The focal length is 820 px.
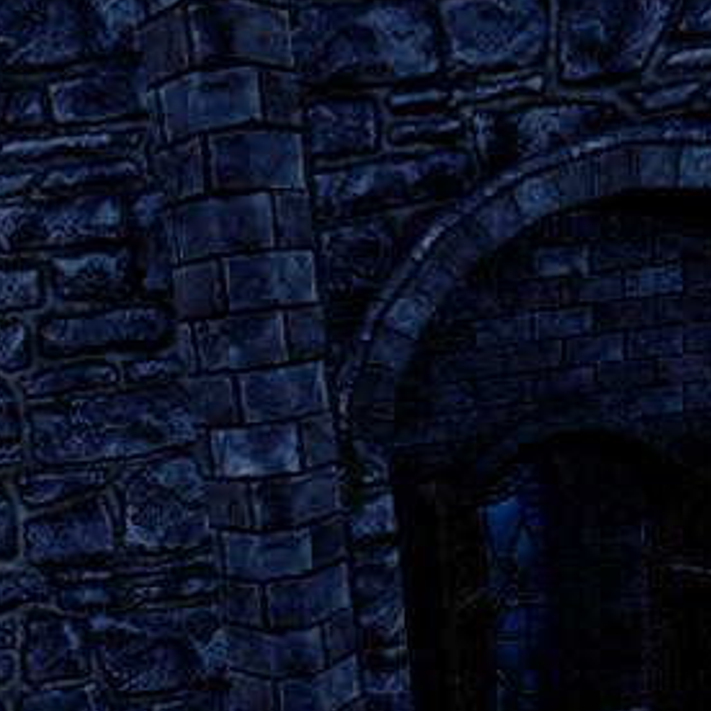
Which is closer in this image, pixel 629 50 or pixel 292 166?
pixel 292 166

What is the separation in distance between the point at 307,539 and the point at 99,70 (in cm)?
290

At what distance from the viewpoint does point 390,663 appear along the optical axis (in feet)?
14.7

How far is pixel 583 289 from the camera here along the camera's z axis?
550 centimetres

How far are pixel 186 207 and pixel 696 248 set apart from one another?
3.79m

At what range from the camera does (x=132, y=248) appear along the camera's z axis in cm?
454

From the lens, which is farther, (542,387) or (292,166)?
(542,387)

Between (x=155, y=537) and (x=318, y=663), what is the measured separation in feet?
6.55

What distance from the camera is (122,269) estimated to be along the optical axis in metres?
4.54

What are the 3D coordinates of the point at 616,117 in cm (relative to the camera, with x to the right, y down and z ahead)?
(132, -116, 480)

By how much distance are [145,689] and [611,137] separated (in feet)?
13.0

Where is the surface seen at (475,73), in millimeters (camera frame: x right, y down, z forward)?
(576, -1375, 4712)

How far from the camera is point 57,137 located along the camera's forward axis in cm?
449

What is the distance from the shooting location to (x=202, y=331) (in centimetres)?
287

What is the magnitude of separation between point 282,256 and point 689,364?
11.9 ft

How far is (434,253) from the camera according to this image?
15.2 ft

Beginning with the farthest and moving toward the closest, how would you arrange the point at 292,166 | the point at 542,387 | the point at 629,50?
the point at 542,387 → the point at 629,50 → the point at 292,166

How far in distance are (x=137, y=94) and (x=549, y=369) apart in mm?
2927

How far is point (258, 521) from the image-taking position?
2.82 metres

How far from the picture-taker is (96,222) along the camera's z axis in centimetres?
452

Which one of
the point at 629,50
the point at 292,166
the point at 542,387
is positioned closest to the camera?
the point at 292,166

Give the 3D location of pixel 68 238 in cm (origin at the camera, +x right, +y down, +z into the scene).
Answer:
(-156, -59, 450)
